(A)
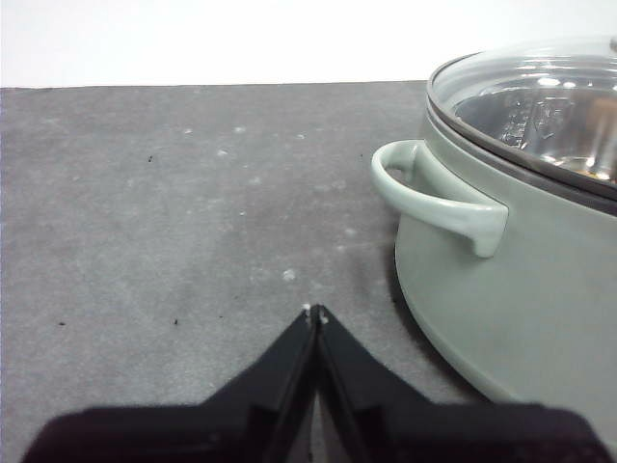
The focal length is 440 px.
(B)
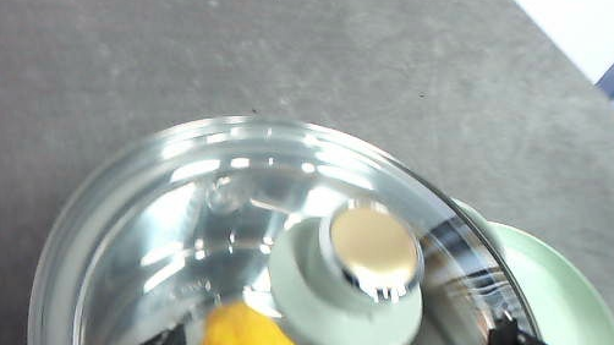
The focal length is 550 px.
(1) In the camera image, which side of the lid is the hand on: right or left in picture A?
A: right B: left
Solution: B: left
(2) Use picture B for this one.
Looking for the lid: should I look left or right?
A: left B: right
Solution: A: left
